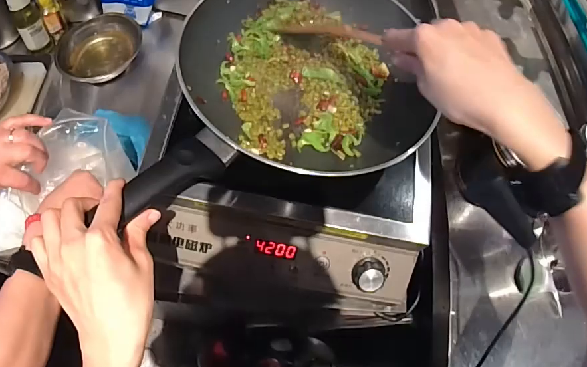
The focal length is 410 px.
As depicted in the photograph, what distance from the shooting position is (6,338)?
0.254 meters

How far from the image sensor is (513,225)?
0.279 metres

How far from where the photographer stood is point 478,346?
0.447 metres

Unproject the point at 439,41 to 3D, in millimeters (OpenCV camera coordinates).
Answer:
(111, -103, 275)

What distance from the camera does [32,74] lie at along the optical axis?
60.2cm

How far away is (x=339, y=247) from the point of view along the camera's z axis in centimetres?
47.6

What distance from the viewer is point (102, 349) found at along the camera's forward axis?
254 millimetres

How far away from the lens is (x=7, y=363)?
24.6 centimetres

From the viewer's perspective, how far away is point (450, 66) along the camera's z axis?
267 millimetres

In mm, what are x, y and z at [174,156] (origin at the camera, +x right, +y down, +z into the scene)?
(-105, -24, 349)

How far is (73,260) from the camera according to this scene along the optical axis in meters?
0.249

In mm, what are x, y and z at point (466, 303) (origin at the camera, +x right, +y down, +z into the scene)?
(226, 148, 471)
